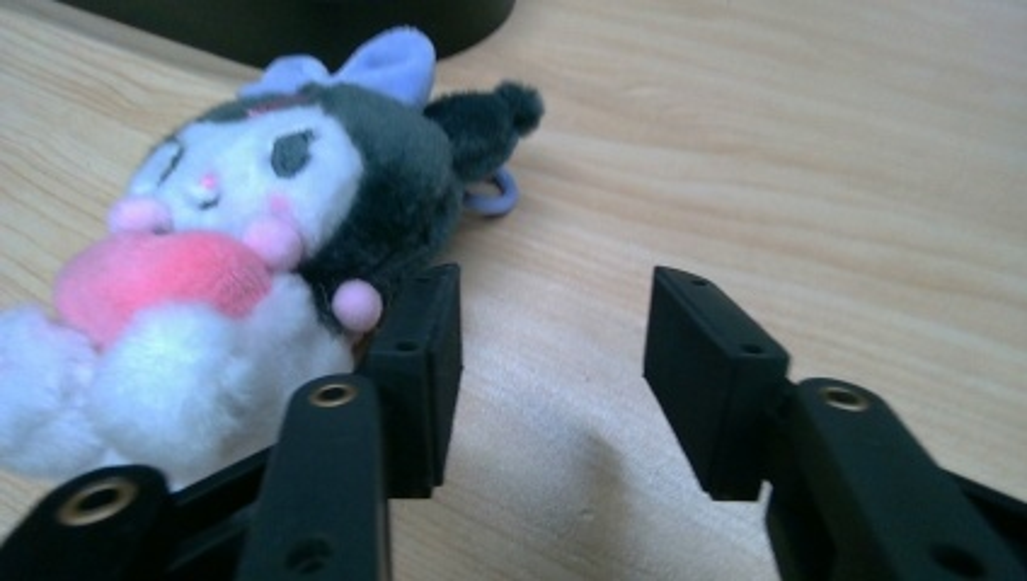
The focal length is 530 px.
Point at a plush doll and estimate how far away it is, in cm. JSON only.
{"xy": [231, 291], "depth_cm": 8.4}
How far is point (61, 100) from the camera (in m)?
0.184
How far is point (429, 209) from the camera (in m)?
0.112
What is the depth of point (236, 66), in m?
0.201
